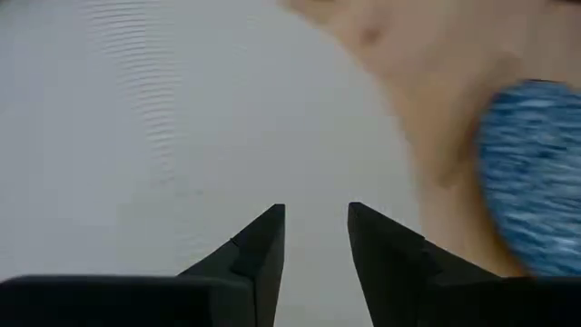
Query: pixel x=375, y=299 or pixel x=109, y=16 nearer to camera
A. pixel x=375, y=299 B. pixel x=109, y=16
Result: A. pixel x=375, y=299
Query: What is the depth value of pixel x=384, y=134?
A. 116.8cm B. 54.3cm C. 25.2cm
Result: C. 25.2cm
Query: the depth at pixel x=77, y=220?
A. 17.7cm B. 34.2cm
Result: A. 17.7cm
Query: From this vantage point, how far off is pixel x=236, y=122?
A. 22.2cm B. 10.8cm C. 5.2cm
Result: A. 22.2cm
